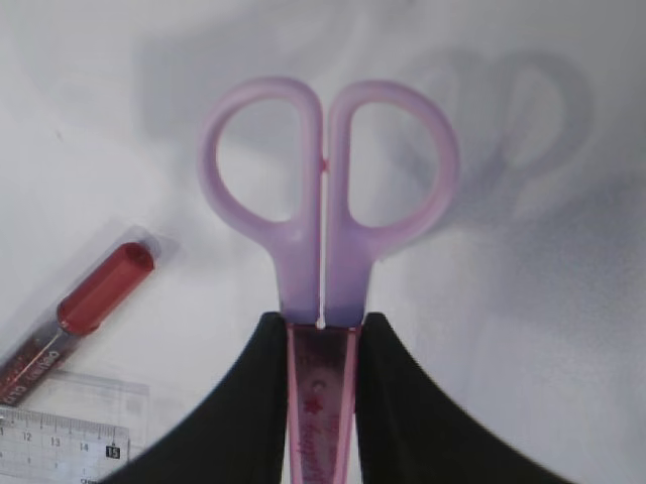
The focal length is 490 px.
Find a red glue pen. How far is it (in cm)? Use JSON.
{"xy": [82, 312], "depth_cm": 15.3}
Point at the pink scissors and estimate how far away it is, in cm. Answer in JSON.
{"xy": [321, 357], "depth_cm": 11.5}
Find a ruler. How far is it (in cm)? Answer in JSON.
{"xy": [45, 448], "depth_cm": 17.2}
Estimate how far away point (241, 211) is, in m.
0.107
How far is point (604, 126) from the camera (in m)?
0.132
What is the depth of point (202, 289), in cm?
16.1
